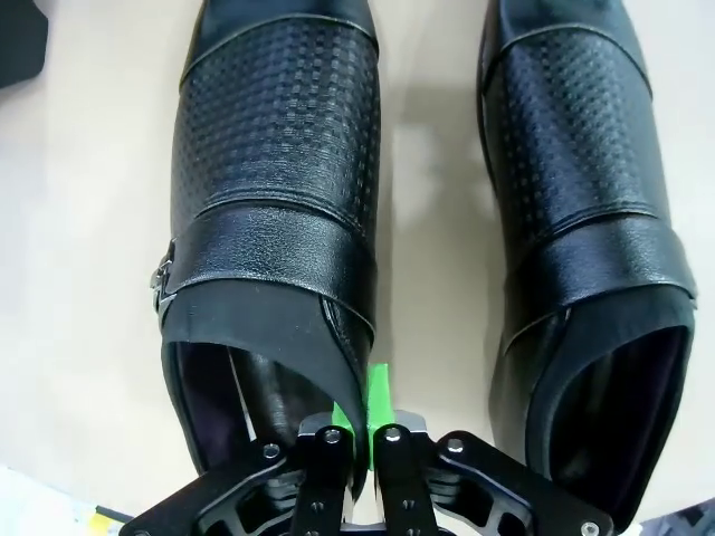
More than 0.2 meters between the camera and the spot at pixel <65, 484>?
Yes

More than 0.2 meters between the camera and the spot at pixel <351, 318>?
No

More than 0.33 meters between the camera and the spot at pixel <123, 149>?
No

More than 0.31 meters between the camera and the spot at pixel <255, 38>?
No

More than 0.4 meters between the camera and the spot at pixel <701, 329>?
No

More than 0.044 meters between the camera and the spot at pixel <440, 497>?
Yes

